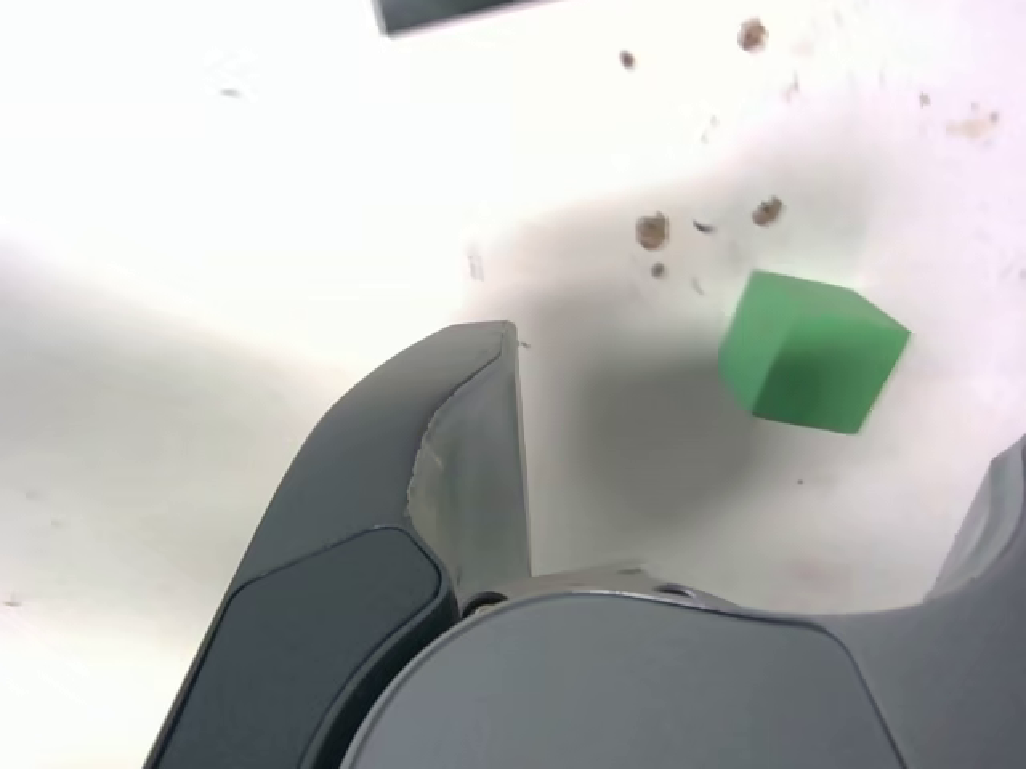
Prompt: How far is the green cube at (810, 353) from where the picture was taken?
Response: 194 mm.

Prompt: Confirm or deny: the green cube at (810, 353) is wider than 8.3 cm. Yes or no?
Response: No.

